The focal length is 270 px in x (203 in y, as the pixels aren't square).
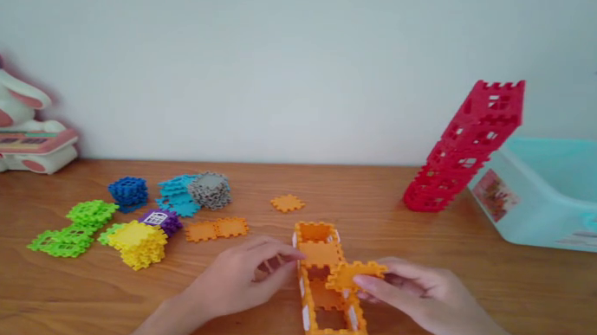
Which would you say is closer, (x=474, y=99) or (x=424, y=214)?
(x=474, y=99)

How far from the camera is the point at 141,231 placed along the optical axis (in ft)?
1.061

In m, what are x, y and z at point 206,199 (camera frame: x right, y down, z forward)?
(-0.159, 0.070, 0.449)

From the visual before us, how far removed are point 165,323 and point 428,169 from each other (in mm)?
485

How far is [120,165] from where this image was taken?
0.650 meters

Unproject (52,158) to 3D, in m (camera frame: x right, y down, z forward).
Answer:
(-0.532, -0.037, 0.521)

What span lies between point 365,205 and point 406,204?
0.224 ft

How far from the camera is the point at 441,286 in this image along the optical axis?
0.821 ft

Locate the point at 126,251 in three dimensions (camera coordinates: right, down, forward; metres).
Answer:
(-0.220, 0.138, 0.295)

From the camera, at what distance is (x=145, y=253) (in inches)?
12.33

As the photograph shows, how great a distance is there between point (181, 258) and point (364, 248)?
276 mm

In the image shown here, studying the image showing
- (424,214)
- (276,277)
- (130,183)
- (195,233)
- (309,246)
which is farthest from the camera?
(424,214)

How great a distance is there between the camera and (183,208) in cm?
46.3

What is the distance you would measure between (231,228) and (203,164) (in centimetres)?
30.3

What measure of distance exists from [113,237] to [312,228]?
279mm

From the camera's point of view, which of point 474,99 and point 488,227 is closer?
point 474,99

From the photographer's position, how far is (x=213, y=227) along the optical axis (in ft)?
1.373

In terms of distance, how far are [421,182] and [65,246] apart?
601 millimetres

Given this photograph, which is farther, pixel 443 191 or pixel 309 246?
pixel 443 191

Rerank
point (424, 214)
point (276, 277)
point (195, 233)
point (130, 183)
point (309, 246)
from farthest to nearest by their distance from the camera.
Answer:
point (424, 214) → point (130, 183) → point (195, 233) → point (309, 246) → point (276, 277)

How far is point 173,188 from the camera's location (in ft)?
1.648

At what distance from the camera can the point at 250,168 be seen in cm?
64.2

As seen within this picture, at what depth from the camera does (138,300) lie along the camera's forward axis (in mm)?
277
